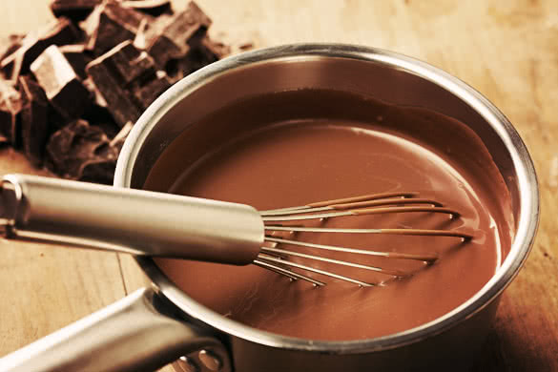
Measured end to end, the chocolate chunk at pixel (x=33, y=119) is approximately 4.1 cm.
The camera is separated from the chocolate chunk at pixel (x=33, y=119) by 49.1 cm.
